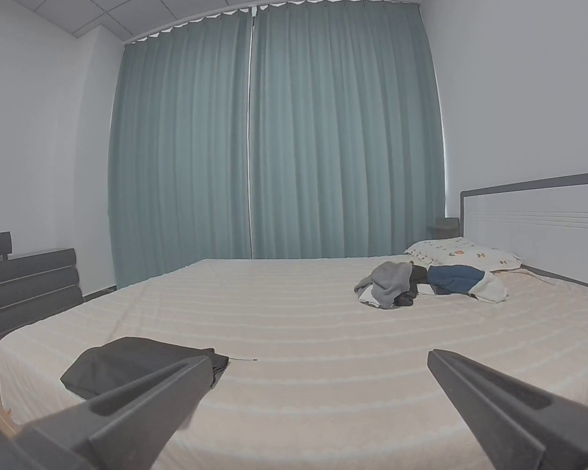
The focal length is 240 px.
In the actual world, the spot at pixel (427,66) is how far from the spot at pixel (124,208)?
3.26 metres
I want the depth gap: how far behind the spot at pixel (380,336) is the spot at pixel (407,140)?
1.27 metres
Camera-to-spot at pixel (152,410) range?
0.06 metres
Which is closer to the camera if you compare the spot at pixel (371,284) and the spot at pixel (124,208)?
the spot at pixel (371,284)
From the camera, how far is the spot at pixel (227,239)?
2.07 metres
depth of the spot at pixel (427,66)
1.71 metres
